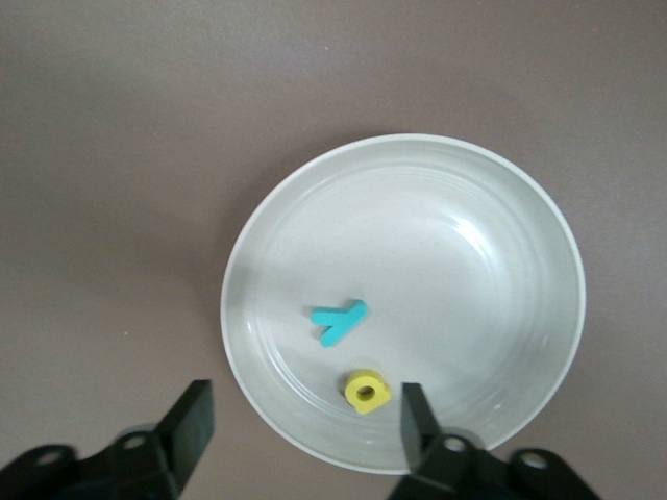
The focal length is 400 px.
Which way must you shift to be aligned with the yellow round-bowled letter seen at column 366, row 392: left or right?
right

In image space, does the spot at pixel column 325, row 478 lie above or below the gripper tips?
below

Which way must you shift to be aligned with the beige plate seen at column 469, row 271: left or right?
right

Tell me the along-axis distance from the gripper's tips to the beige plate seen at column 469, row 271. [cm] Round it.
8

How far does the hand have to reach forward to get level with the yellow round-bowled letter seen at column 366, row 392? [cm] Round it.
9

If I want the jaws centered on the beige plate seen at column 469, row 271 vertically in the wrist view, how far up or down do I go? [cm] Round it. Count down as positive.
-4

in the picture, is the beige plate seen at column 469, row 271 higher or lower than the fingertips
higher

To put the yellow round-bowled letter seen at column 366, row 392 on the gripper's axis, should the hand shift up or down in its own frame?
down

